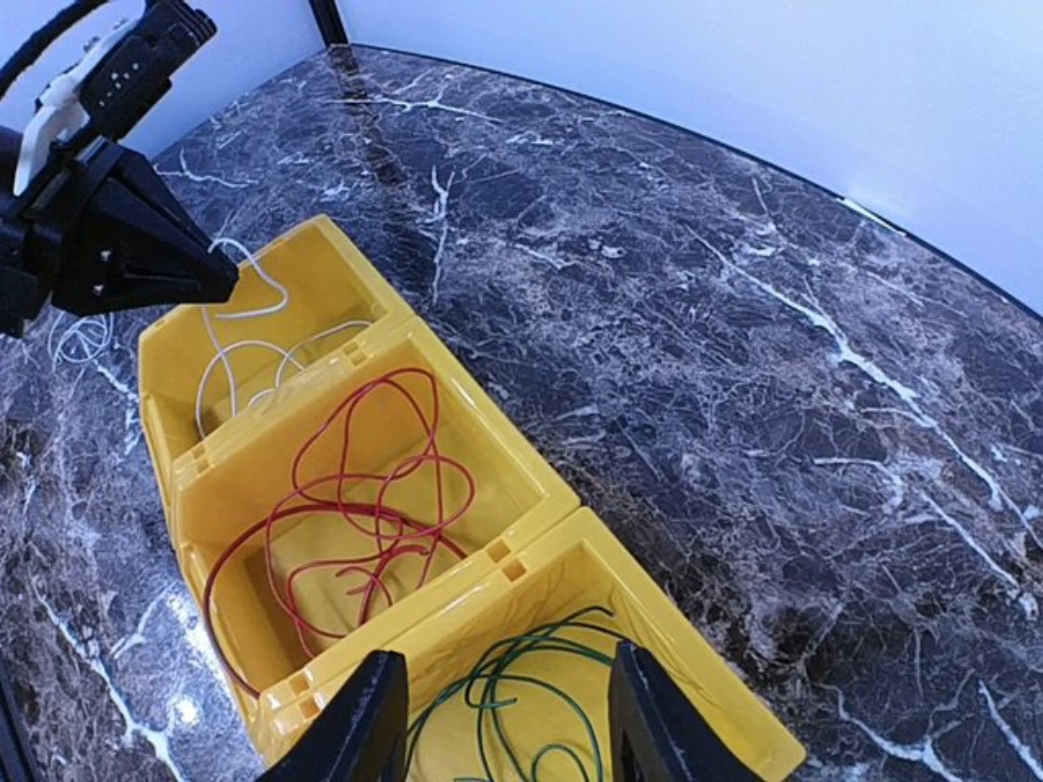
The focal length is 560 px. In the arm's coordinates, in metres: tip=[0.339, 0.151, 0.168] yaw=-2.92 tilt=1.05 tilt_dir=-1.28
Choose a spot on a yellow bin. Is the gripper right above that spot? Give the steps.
Yellow bin: pixel (577, 569)
Spot straight below the gripper: (553, 706)
Error right in the picture ~ 0.014 m
Error up in the picture ~ 0.048 m
Picture right, in the arm's axes = (cos(yaw), sin(yaw)) = (cos(-2.92), sin(-2.92)) = (-0.976, -0.220)
Picture up, in the arm's axes = (-sin(yaw), cos(yaw)) = (0.220, -0.976)
Move = error right * picture right + error up * picture up = 0.014 * (-0.976, -0.220) + 0.048 * (0.220, -0.976) = (-0.003, -0.050) m
New position = tip + move = (0.339, 0.151) + (-0.003, -0.050) = (0.336, 0.101) m
Length of the move = sqrt((-0.003)**2 + (-0.050)**2) = 0.050 m
Lined up (within 0.02 m)? 0.050 >= 0.02, so no
